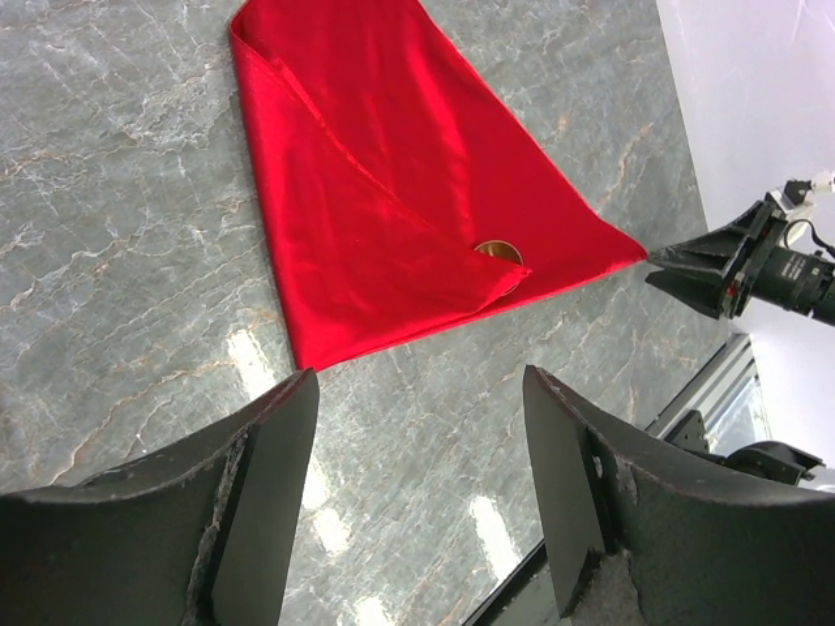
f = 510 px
how much further does the gripper need to advance to be level with the red cloth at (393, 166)
Tell me briefly. Approximately 10.4 inches.
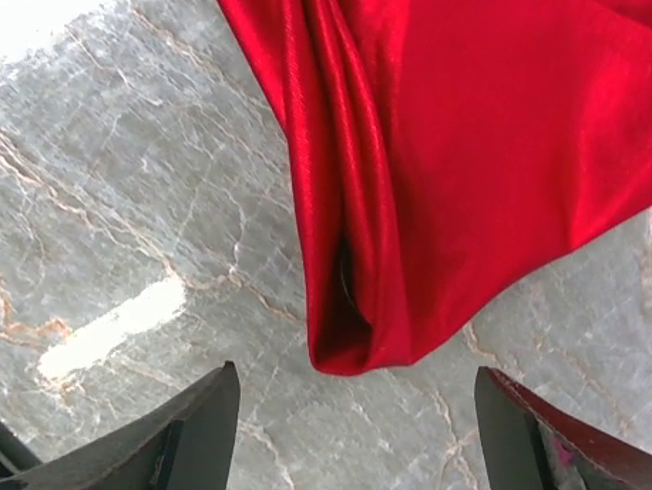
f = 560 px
how much further does the gripper need to advance to be level with the red cloth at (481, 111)
Tell me briefly. Approximately 3.6 inches.
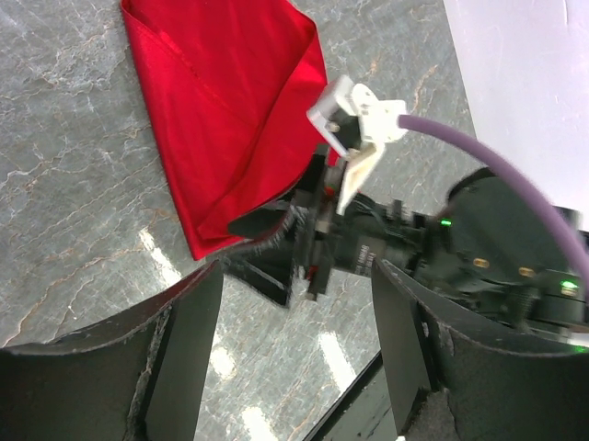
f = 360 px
how much further does the gripper need to advance to be level with the red cloth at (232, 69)
Tell me briefly. Approximately 10.9 inches.
